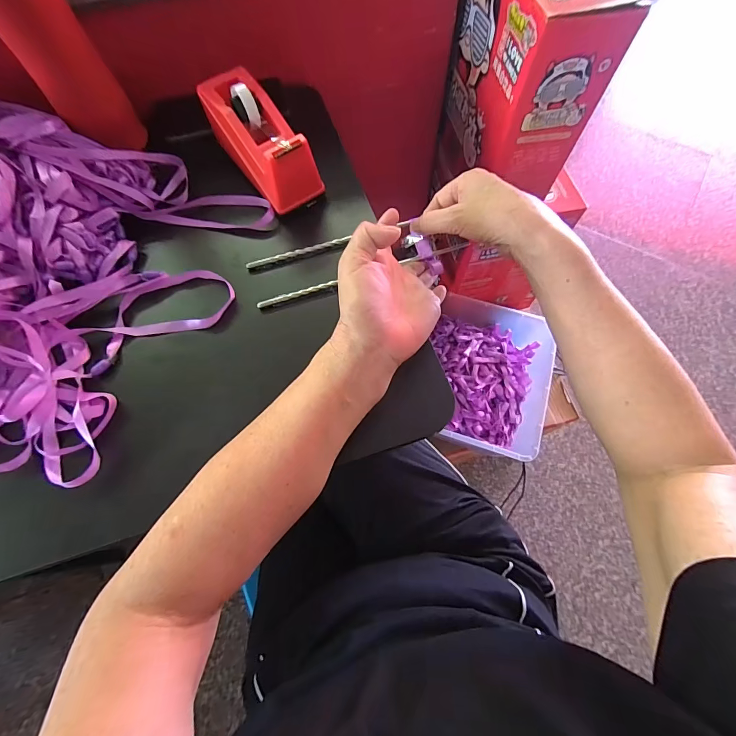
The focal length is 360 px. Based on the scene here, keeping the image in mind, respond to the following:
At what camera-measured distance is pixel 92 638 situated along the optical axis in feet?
0.696

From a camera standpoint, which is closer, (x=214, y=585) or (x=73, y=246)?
(x=214, y=585)

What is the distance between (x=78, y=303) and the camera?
0.350 meters

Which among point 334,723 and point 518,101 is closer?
point 334,723

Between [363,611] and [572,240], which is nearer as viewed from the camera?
[572,240]

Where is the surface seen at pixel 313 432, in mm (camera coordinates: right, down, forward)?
(-38, 44, 251)

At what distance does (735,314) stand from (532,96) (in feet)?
4.528

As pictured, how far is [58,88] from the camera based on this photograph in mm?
371

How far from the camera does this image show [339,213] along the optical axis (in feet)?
1.353

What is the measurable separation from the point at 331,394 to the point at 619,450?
0.239m

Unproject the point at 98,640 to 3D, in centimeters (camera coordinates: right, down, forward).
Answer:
(-15.5, 15.7, 20.9)

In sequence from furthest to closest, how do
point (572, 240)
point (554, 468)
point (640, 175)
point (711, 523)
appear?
1. point (640, 175)
2. point (554, 468)
3. point (572, 240)
4. point (711, 523)

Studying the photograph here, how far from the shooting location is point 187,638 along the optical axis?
227 mm

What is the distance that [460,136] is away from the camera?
573 mm

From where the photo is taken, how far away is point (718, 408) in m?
1.118

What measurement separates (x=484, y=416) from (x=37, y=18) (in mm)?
776

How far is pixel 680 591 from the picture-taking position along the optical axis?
210 mm

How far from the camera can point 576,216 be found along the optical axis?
648mm

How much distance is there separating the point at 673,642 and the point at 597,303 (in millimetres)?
220

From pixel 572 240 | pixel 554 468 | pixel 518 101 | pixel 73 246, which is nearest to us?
pixel 572 240

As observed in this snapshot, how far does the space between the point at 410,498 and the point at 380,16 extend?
61.4 cm

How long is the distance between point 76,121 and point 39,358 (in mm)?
270

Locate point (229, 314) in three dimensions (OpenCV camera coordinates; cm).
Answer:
(-14.1, -5.4, 36.9)
